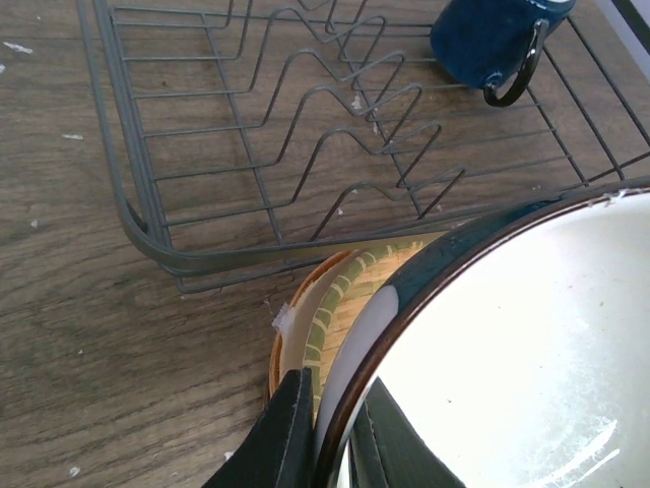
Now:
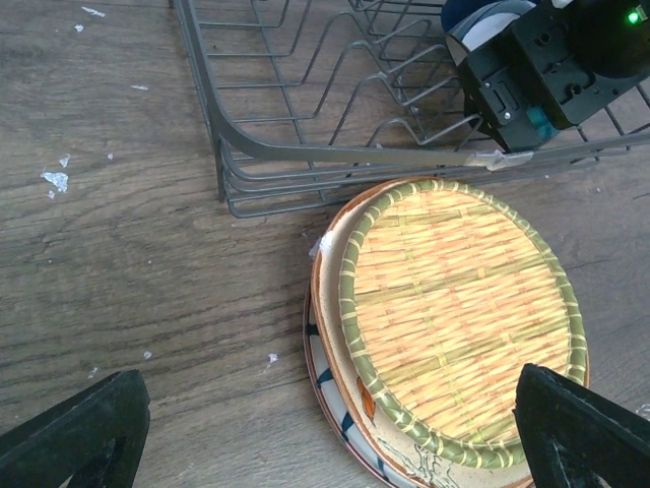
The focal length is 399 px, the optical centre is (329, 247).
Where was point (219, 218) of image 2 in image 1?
[167, 289]
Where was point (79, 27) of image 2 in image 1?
[1, 68]
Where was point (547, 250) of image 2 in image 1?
hidden
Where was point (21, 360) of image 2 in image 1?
out of view
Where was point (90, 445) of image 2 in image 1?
on the gripper
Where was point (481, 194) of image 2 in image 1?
hidden
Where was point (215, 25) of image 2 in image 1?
[165, 58]
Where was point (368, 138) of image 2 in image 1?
[340, 181]
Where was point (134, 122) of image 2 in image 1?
[65, 180]
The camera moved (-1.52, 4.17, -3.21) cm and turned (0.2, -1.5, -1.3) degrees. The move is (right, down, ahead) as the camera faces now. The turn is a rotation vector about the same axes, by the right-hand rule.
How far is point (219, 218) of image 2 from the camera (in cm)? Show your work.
In image 1: (167, 289)
Lens distortion: small
Corrected for the turn = (167, 289) rotated by (-0.2, 1.5, 1.3) degrees = (178, 286)
Shift in y = 286 − 218 = 68 px
Pixels from centre = 286 − 247 = 39 px
Depth = (focal length × move down − pixels from centre × move ahead) / shift = (399 × 4.17 − 39 × (-3.21)) / 68 = (1663.83 − (-125.19)) / 68 = 1789.02 / 68 = 26.3 cm
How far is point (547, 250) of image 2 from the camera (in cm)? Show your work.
In image 1: hidden, so can't triangulate
Depth by eye ≈ 28.7 cm
